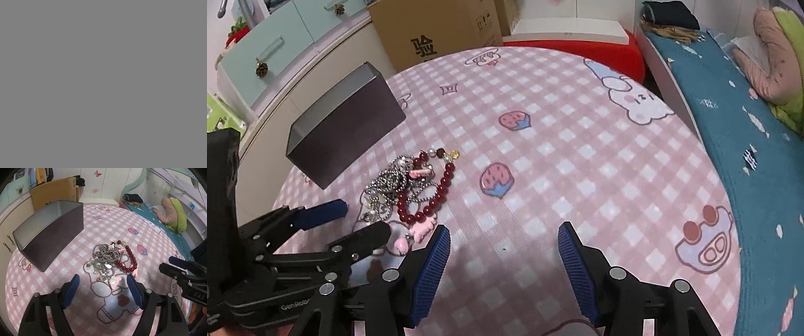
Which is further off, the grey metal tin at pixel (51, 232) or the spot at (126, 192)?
spot at (126, 192)
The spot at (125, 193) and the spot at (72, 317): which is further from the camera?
spot at (125, 193)
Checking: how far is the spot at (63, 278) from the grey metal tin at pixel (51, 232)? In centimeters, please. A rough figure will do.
8
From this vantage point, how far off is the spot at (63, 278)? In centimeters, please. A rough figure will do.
12
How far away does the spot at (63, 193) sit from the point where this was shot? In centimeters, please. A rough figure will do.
50
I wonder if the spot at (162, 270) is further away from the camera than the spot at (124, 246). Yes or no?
No
